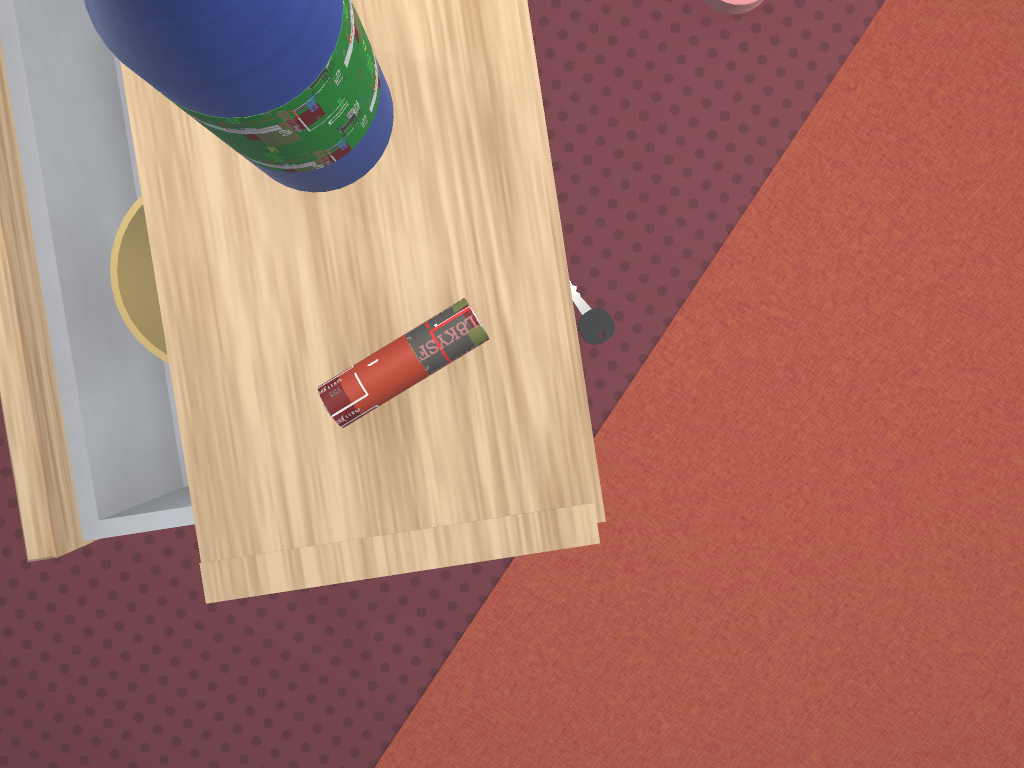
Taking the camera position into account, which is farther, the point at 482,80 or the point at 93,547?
the point at 93,547

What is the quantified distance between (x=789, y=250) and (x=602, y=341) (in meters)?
0.904

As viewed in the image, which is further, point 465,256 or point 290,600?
point 290,600

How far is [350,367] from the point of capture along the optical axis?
0.365 meters

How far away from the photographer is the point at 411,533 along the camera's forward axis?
0.377 m

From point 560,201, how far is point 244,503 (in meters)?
0.399

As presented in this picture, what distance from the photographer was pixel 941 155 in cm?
151.0

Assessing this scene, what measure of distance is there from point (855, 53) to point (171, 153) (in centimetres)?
137.8

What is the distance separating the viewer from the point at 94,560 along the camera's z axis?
0.711 m

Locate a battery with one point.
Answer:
[402,363]

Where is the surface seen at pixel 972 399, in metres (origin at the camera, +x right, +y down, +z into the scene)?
(0.719, 0.024, 1.520)

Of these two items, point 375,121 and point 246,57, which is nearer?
point 246,57

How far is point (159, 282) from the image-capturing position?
375mm

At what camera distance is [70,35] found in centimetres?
47.2

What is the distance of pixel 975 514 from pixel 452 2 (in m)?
1.417

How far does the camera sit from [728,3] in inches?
26.96

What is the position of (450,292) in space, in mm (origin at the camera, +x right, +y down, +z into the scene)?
(-24, -35, 376)

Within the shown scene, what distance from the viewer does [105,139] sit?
0.496m
